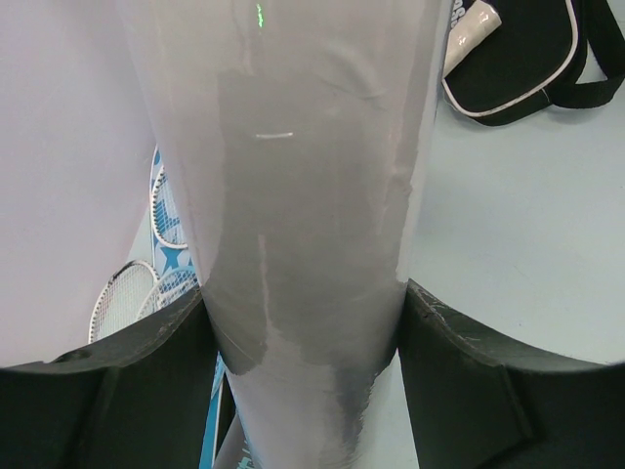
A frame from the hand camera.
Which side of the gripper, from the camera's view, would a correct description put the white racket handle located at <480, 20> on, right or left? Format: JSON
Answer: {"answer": "right"}
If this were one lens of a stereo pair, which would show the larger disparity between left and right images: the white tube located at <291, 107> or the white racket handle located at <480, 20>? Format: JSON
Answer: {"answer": "the white tube"}
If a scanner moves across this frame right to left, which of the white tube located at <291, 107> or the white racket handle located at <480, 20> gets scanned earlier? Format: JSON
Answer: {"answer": "the white racket handle"}
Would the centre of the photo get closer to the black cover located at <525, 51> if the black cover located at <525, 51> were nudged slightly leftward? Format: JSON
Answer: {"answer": "yes"}
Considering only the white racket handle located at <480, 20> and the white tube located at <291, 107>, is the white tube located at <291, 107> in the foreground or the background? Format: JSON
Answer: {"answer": "the foreground"}
